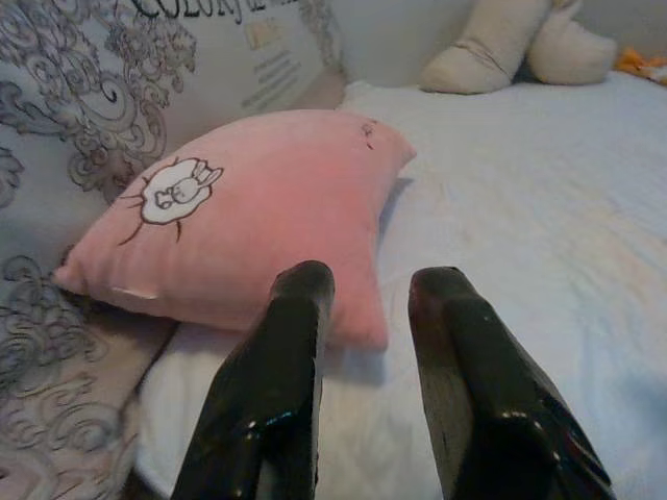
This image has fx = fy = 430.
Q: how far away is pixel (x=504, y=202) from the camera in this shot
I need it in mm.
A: 554 mm.
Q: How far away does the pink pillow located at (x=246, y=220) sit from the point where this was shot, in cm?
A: 33.8 cm.
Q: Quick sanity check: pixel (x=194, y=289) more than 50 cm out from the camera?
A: No.
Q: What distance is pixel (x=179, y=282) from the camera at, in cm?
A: 33.0 cm.
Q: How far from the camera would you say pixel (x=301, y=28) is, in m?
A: 0.967 m.
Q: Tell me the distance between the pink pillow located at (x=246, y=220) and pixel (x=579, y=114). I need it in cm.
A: 80.3 cm.
